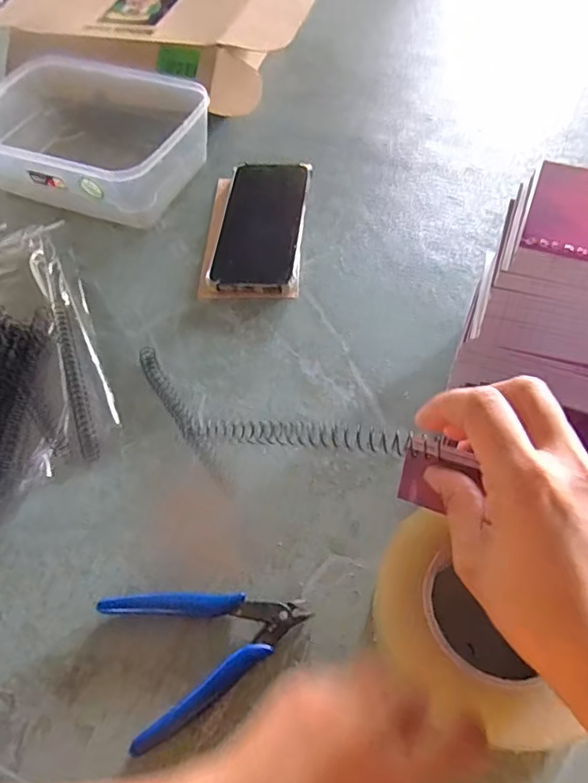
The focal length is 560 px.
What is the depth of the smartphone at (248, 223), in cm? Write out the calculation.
Opposite edges: (253, 163), (253, 297)
Actual size across the view ≈ 12.6 cm
Apparent size = 297 - 163 = 134 px
Depth = focal length × actual size / apparent size = 560 × 12.6 / 134 = 52.7 cm
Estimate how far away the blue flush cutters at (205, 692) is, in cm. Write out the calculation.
Opposite edges: (98, 612), (309, 612)
Actual size across the view ≈ 13.0 cm
Apparent size = 309 - 98 = 211 px
Depth = focal length × actual size / apparent size = 560 × 13.0 / 211 = 34.5 cm
